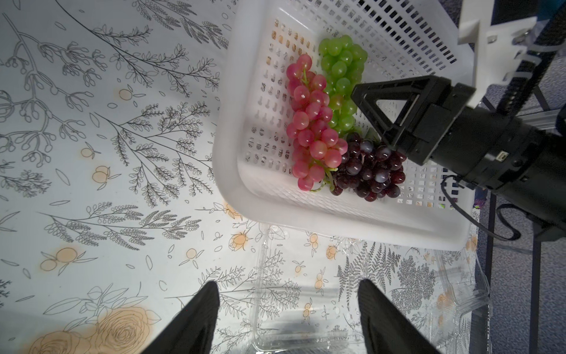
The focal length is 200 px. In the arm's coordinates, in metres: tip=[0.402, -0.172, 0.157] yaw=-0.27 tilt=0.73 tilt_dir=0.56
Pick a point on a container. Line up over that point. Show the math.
Container: pixel (305, 314)
Going straight down, the gripper lands at: (219, 232)
Error right in the image: about 0.113 m
Error up in the image: about -0.114 m
Image right, in the arm's axes = (cos(yaw), sin(yaw)) = (cos(-0.27), sin(-0.27)) = (0.964, -0.267)
Image up, in the arm's axes = (-sin(yaw), cos(yaw)) = (0.267, 0.964)
Move = error right * image right + error up * image up = 0.113 * (0.964, -0.267) + (-0.114) * (0.267, 0.964) = (0.078, -0.140) m
Target = tip + move = (0.402, -0.172) + (0.078, -0.140) = (0.480, -0.312) m
Distance to move = sqrt(0.078^2 + (-0.140)^2) = 0.160 m
Lined up before moving (within 0.02 m)? 0.160 >= 0.02, so no
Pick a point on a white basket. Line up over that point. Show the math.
White basket: pixel (280, 28)
Going straight down, the gripper lands at: (219, 232)
Error right in the image: about 0.067 m
Error up in the image: about 0.225 m
Image right, in the arm's axes = (cos(yaw), sin(yaw)) = (cos(-0.27), sin(-0.27)) = (0.964, -0.267)
Image up, in the arm's axes = (-sin(yaw), cos(yaw)) = (0.267, 0.964)
Move = error right * image right + error up * image up = 0.067 * (0.964, -0.267) + 0.225 * (0.267, 0.964) = (0.125, 0.199) m
Target = tip + move = (0.402, -0.172) + (0.125, 0.199) = (0.527, 0.027) m
Distance to move = sqrt(0.125^2 + 0.199^2) = 0.235 m
Lined up before moving (within 0.02 m)? 0.235 >= 0.02, so no
